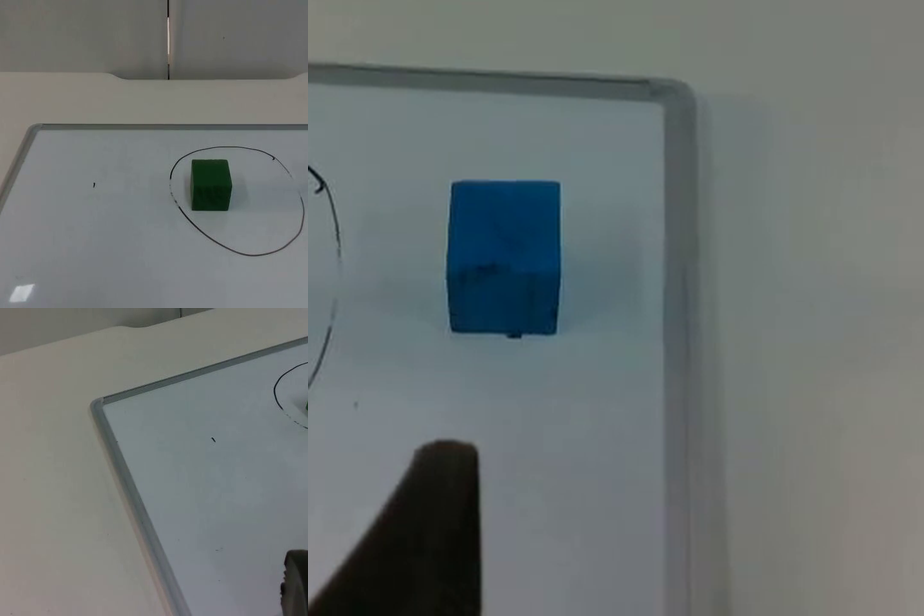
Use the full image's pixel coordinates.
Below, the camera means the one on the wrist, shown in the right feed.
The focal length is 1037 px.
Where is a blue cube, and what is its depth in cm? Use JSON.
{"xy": [505, 256], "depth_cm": 43.9}
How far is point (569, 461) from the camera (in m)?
0.44
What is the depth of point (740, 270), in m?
0.50
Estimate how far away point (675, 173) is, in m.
0.53
